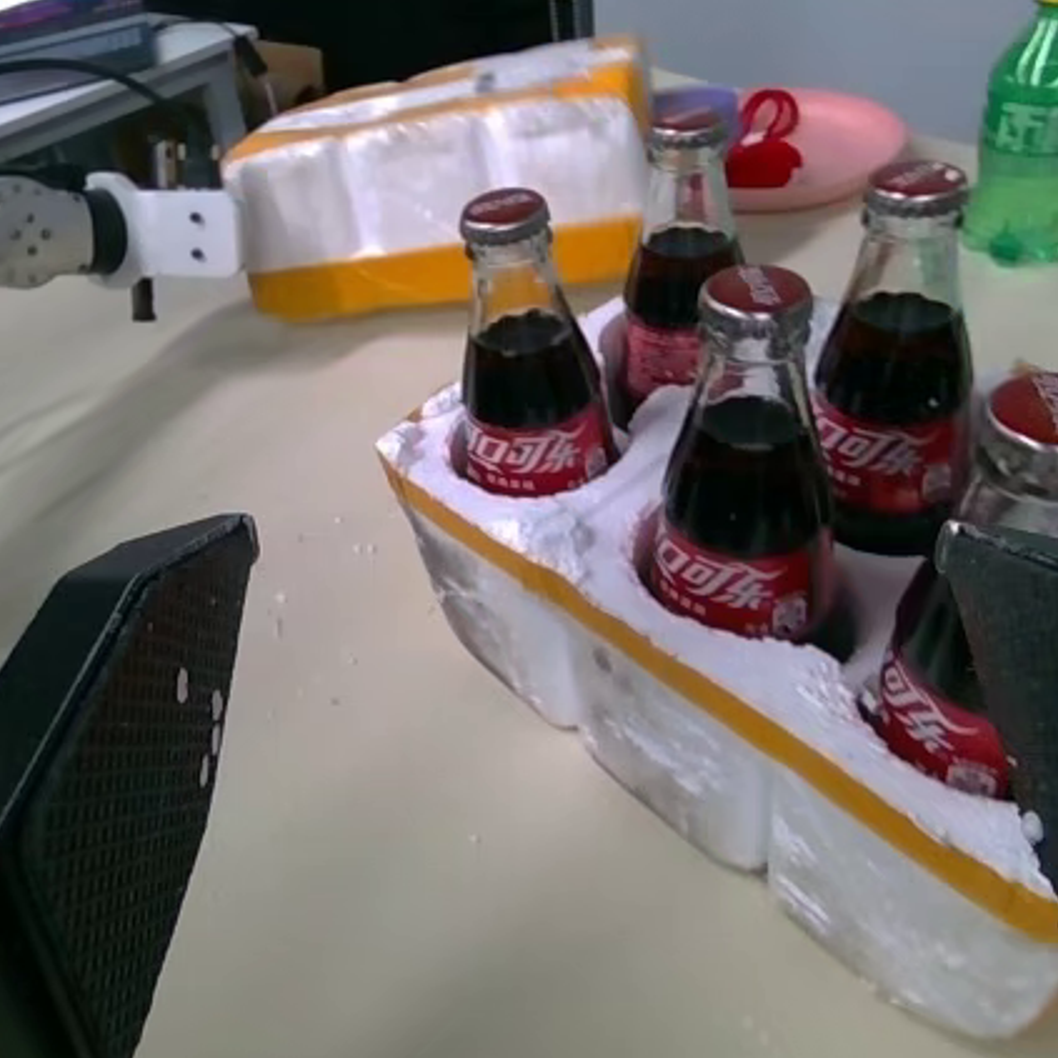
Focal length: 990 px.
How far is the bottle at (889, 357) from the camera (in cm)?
27.4
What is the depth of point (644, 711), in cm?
28.3
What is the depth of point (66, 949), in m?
0.061
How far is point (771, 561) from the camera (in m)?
0.252
